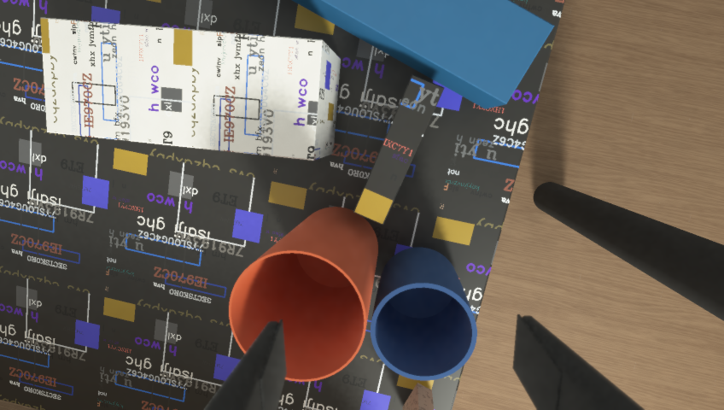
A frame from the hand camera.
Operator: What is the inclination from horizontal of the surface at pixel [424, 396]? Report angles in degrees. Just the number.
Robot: 90
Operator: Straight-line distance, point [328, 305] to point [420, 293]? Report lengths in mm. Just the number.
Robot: 90
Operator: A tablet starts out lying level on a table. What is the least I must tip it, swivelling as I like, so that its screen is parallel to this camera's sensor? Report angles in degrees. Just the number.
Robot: 12
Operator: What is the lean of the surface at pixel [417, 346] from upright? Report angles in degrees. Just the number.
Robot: 1
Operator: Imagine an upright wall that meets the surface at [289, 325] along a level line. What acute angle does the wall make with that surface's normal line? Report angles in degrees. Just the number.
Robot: 89
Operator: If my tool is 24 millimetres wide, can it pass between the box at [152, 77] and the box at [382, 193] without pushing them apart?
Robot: yes
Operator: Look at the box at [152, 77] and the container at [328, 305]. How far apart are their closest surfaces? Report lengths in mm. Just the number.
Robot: 48
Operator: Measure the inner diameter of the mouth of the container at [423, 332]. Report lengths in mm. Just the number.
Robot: 69
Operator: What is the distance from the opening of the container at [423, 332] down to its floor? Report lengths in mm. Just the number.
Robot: 90
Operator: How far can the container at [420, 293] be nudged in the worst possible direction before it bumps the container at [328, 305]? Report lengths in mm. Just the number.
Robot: 6
